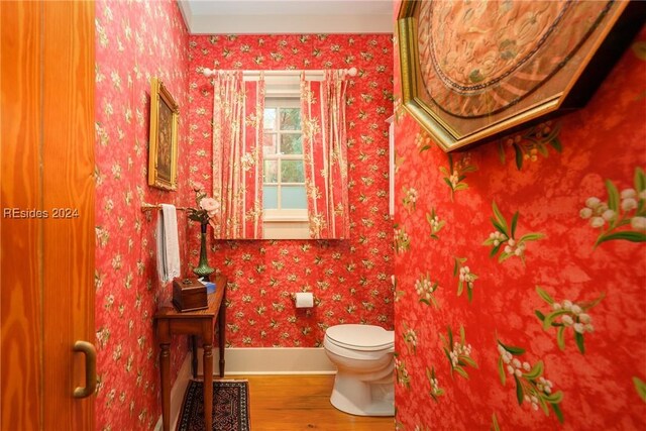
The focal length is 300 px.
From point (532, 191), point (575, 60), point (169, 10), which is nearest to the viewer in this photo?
point (575, 60)

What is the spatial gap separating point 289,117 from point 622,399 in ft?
8.35

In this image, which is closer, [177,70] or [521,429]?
[521,429]

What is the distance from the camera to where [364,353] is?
1.84 m

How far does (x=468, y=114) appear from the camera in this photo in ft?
1.88

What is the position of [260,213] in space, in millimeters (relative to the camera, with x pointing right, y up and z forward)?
(-496, 16, 2367)

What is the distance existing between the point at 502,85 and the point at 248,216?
2.08m

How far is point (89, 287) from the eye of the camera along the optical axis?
65 cm

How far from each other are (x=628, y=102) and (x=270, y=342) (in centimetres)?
253

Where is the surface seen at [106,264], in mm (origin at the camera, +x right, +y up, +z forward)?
(-806, -184, 1103)

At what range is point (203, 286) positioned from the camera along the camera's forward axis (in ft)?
5.27

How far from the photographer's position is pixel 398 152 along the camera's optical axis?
0.96 meters

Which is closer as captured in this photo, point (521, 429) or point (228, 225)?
point (521, 429)

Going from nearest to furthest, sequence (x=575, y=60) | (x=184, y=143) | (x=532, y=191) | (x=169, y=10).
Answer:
(x=575, y=60) < (x=532, y=191) < (x=169, y=10) < (x=184, y=143)

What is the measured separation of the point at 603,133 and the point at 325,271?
2.21 m

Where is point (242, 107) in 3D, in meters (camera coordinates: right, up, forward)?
(-0.65, 0.87, 2.38)

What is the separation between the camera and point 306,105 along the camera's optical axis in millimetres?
2408

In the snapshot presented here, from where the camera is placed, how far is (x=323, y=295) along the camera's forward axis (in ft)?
8.10

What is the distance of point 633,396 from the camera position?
1.09ft

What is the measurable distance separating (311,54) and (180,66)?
104 cm

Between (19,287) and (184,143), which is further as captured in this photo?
(184,143)

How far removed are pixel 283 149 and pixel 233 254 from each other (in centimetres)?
98

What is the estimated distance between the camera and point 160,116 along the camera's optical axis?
1.65 metres
